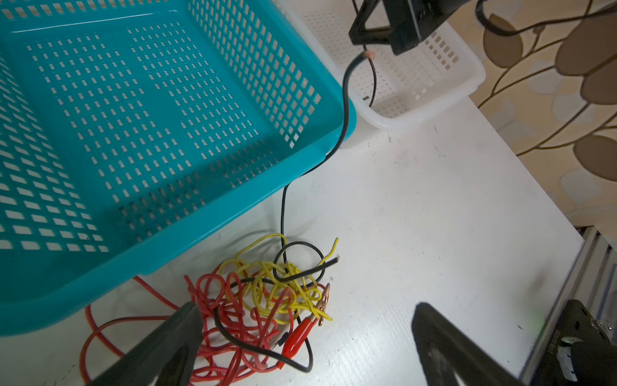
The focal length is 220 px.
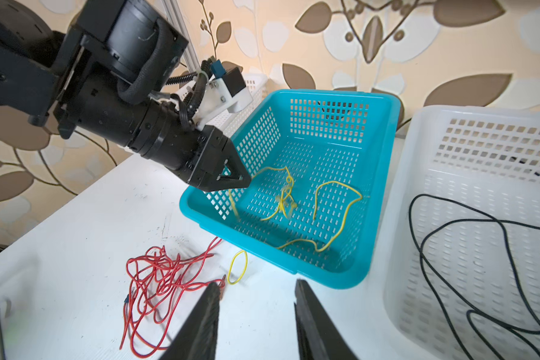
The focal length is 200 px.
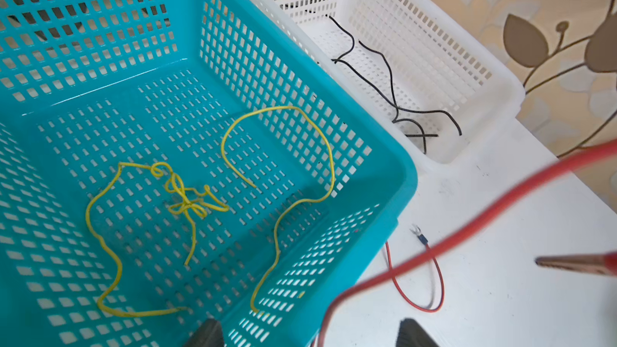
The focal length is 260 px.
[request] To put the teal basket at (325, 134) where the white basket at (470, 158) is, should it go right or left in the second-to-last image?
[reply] right
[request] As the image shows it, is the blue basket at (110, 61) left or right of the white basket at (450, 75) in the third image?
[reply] left
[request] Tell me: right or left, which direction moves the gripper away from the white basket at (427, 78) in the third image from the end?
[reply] left
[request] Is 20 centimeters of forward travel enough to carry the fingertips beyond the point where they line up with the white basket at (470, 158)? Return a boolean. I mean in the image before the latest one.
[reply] false
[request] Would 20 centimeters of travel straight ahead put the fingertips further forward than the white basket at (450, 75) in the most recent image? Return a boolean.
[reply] false
